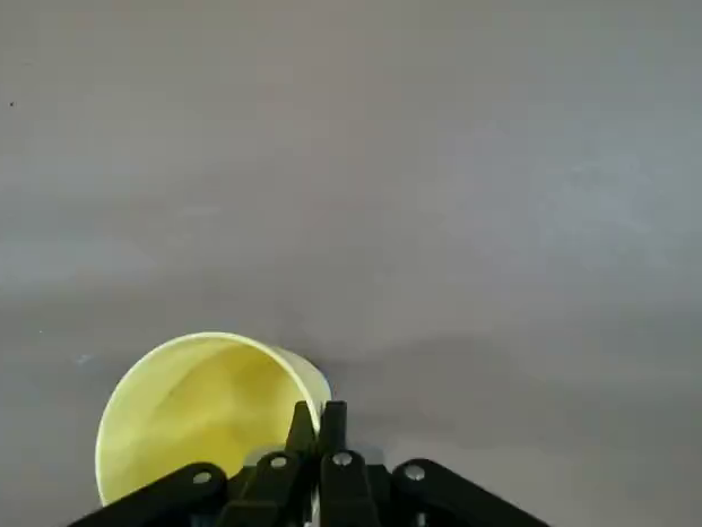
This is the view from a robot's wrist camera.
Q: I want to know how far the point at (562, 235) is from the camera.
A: Looks like 31.2 centimeters.
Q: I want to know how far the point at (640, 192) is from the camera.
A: Looks like 30.7 centimeters.
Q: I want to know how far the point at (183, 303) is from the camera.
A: Looks like 33.9 centimeters.
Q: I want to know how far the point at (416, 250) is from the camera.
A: Looks like 32.2 centimeters.
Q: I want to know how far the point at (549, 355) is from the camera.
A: Looks like 30.9 centimeters.
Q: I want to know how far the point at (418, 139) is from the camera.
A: Looks like 32.5 centimeters.
